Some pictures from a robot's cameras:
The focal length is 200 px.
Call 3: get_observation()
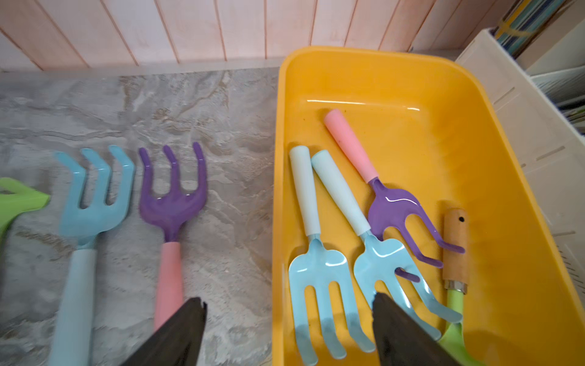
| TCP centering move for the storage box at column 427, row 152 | Right 0.188 metres; up 0.003 metres |
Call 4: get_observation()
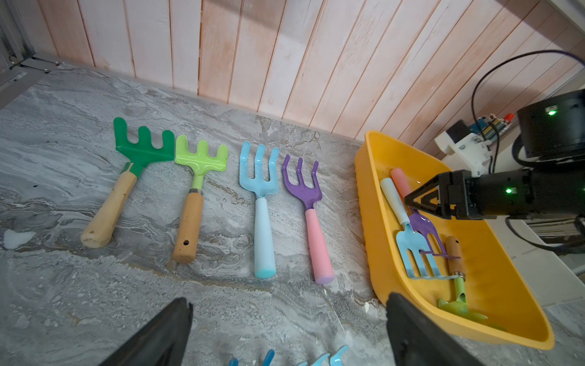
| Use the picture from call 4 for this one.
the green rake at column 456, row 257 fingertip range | 0.396 metres |
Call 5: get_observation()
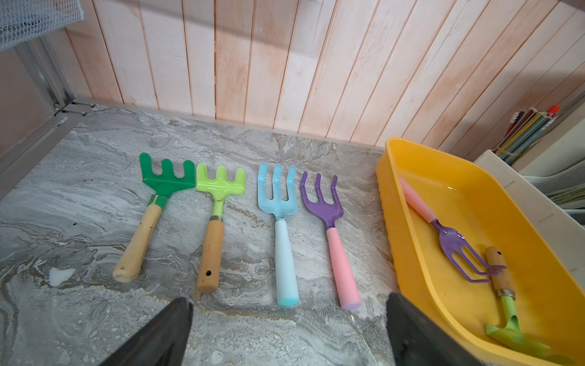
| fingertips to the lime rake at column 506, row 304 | 0.388 metres |
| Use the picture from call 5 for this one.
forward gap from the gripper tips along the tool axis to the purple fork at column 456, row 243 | 0.205 metres |
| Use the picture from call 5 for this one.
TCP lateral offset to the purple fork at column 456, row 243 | Right 0.285 metres |
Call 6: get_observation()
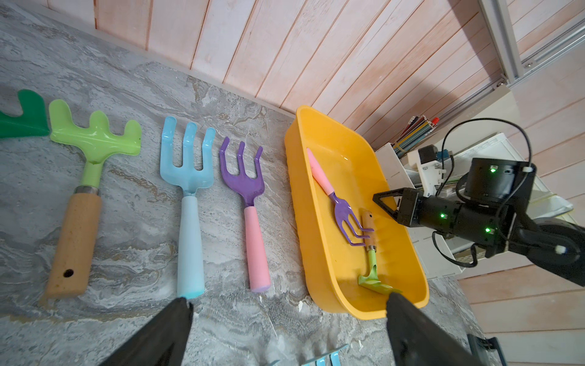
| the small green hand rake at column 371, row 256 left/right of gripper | Right |
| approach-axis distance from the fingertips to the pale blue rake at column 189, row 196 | 0.150 metres |
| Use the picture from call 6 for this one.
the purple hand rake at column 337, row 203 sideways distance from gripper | Right 0.099 metres |
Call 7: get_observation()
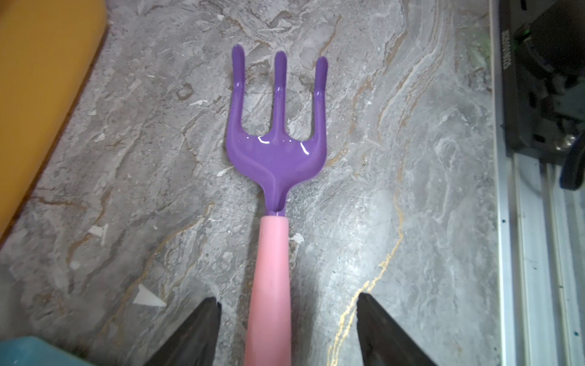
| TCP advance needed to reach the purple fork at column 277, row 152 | 0.070 metres |
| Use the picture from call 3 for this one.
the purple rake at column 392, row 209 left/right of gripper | Right |
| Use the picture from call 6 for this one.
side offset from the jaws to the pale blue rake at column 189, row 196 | Left 0.115 metres |
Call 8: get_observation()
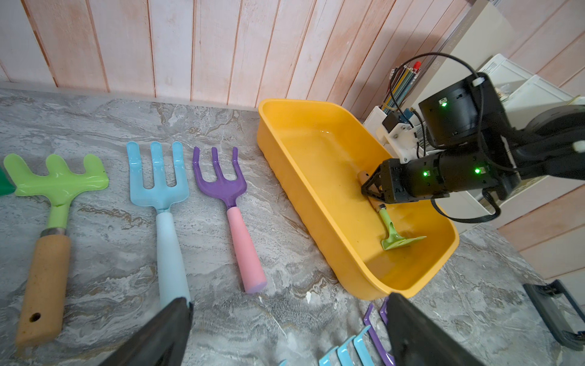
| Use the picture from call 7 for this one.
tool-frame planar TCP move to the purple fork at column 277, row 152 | Left 0.007 metres; up 0.046 metres |
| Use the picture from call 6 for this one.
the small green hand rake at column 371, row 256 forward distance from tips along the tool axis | 0.235 metres |
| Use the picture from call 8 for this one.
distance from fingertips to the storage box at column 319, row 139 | 0.405 metres |
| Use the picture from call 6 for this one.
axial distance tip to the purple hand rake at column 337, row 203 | 0.288 metres |
